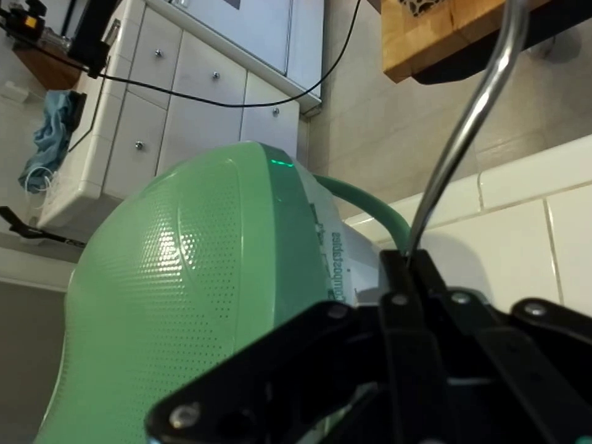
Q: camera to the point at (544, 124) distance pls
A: It's about 1.331 metres away.
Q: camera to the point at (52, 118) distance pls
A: It's about 1.663 metres away.
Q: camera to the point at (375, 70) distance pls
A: It's about 2.030 metres away.
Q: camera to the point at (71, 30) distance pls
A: It's about 2.059 metres away.
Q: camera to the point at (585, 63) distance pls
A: It's about 1.283 metres away.
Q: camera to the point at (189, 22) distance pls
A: It's about 1.794 metres away.
